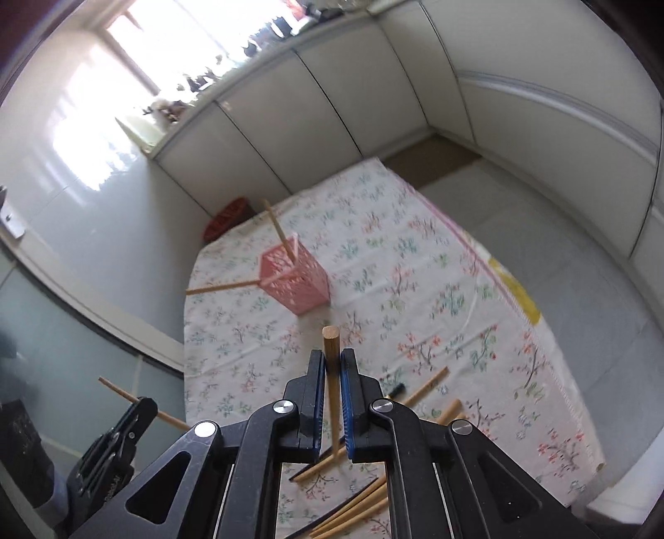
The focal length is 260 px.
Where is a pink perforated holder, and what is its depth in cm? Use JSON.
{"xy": [301, 287], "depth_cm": 37.6}
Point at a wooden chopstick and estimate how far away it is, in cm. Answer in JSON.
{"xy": [167, 418], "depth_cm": 15.3}
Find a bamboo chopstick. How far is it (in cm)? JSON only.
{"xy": [289, 253], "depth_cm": 35.4}
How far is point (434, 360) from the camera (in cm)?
27.6
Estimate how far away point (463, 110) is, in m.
0.70
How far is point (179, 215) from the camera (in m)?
0.93
